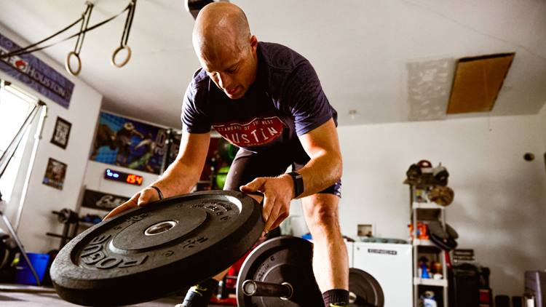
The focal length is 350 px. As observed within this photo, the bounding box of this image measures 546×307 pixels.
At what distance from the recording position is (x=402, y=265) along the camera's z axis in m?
3.91

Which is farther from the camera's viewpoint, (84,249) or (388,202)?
(388,202)

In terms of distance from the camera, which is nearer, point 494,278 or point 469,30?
point 469,30

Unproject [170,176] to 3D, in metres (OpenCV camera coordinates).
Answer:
(-0.38, 0.09, 1.33)

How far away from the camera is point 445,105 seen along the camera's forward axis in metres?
4.83

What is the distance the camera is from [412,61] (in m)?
4.05

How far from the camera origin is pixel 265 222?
857mm

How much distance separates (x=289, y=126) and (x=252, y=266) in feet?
3.11

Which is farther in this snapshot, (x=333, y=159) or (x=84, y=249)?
(x=333, y=159)

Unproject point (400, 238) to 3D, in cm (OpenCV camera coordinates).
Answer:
(178, 119, 496)

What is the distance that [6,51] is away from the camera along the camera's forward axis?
4094 mm

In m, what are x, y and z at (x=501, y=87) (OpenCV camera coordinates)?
(2.80, -0.81, 4.36)

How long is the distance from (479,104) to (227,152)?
11.6 feet

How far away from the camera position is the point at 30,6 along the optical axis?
379 centimetres

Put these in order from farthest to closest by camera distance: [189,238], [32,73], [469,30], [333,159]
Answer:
[32,73]
[469,30]
[333,159]
[189,238]

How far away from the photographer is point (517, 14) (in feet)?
10.6

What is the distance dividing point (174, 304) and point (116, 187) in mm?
3320

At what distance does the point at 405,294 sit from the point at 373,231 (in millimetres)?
1388

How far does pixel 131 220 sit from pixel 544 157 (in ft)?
17.6

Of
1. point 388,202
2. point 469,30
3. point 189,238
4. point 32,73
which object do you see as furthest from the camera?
point 388,202

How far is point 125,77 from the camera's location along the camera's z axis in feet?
16.6

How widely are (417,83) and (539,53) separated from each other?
1.23 metres

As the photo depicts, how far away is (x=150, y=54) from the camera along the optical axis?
174 inches
